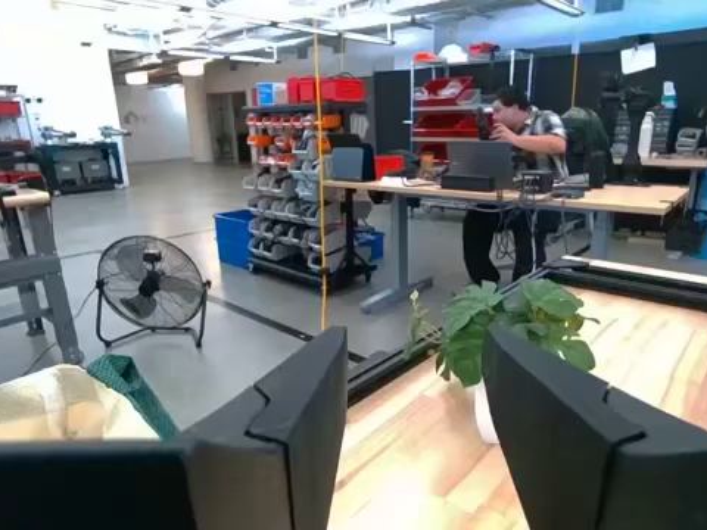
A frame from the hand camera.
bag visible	yes
